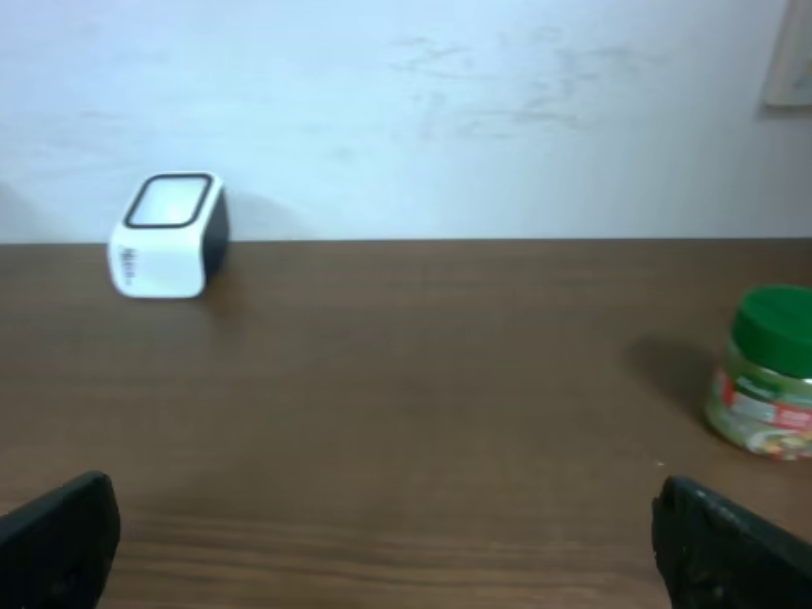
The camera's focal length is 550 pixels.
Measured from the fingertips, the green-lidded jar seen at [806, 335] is 11.5 in away.
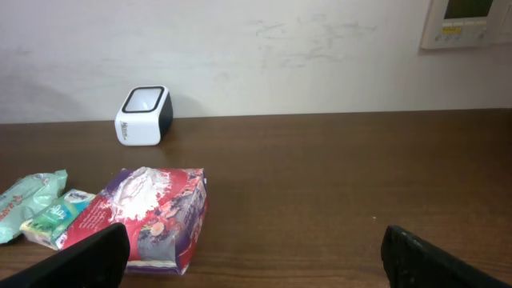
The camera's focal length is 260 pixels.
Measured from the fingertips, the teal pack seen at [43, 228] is 12.9 in away.
